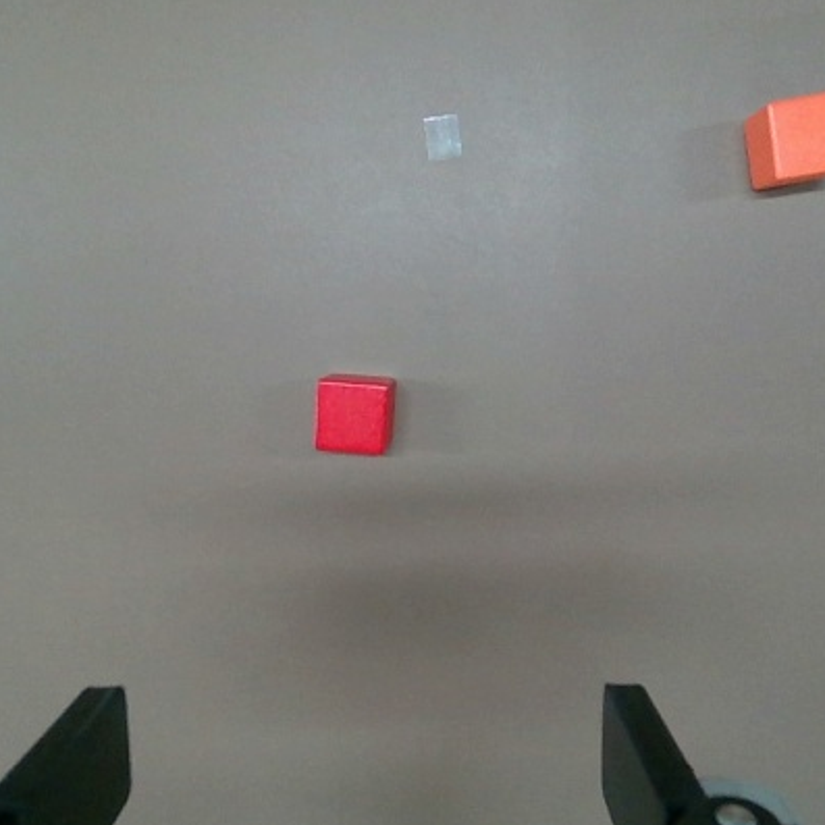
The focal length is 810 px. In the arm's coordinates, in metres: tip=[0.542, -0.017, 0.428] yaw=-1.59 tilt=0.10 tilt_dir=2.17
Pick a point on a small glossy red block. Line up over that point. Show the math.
Small glossy red block: at (354, 406)
Going straight down, the gripper lands at: (453, 397)
Error right in the picture ≈ -0.065 m
Error up in the picture ≈ 0.002 m
Picture right, in the arm's axes = (cos(yaw), sin(yaw)) = (cos(-1.59), sin(-1.59)) = (-0.019, -1.000)
Picture up, in the arm's axes = (-sin(yaw), cos(yaw)) = (1.000, -0.019)
Move = error right × picture right + error up × picture up = -0.065 × (-0.019, -1.000) + 0.002 × (1.000, -0.019) = (0.003, 0.065) m
Target = tip + move = (0.542, -0.017) + (0.003, 0.065) = (0.545, 0.048) m
Length of the move = √(0.003² + 0.065²) = 0.065 m
Lined up already (within 0.02 m)? 0.065 ≥ 0.02, so no
